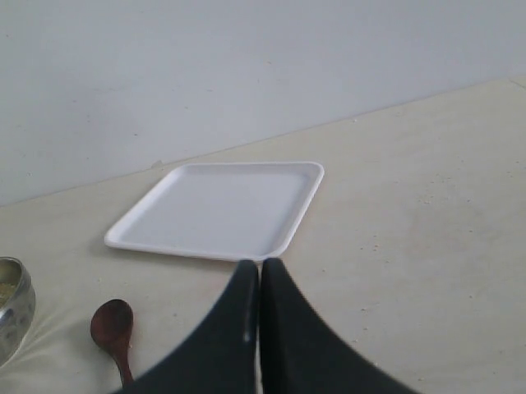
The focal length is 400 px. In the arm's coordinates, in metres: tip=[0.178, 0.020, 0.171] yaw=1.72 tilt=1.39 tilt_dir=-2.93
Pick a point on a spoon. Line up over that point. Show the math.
Spoon: pixel (113, 324)
Where the gripper would land: below the picture
Gap right in the picture ≈ -0.196 m
Gap up in the picture ≈ 0.174 m
Picture right, in the arm's axes = (cos(yaw), sin(yaw)) = (cos(1.72), sin(1.72)) = (-0.149, 0.989)
Picture up, in the arm's axes = (-sin(yaw), cos(yaw)) = (-0.989, -0.149)
Move = gap right · picture right + gap up · picture up = -0.196 · (-0.149, 0.989) + 0.174 · (-0.989, -0.149) = (-0.143, -0.220) m
Target = tip + move = (0.178, 0.020) + (-0.143, -0.220) = (0.035, -0.200) m
Distance to move = √((-0.143)² + (-0.220)²) = 0.262 m
Lined up before the move (within 0.02 m)? 0.262 ≥ 0.02, so no
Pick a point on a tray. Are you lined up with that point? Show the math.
Tray: pixel (223, 205)
Where the gripper would land: below the picture
Gap right in the picture ≈ -0.108 m
Gap up in the picture ≈ 0.359 m
Picture right, in the arm's axes = (cos(yaw), sin(yaw)) = (cos(1.72), sin(1.72)) = (-0.149, 0.989)
Picture up, in the arm's axes = (-sin(yaw), cos(yaw)) = (-0.989, -0.149)
Move = gap right · picture right + gap up · picture up = -0.108 · (-0.149, 0.989) + 0.359 · (-0.989, -0.149) = (-0.339, -0.160) m
Target = tip + move = (0.178, 0.020) + (-0.339, -0.160) = (-0.161, -0.140) m
Distance to move = √((-0.339)² + (-0.160)²) = 0.375 m
Lined up (within 0.02 m)? 0.375 ≥ 0.02, so no
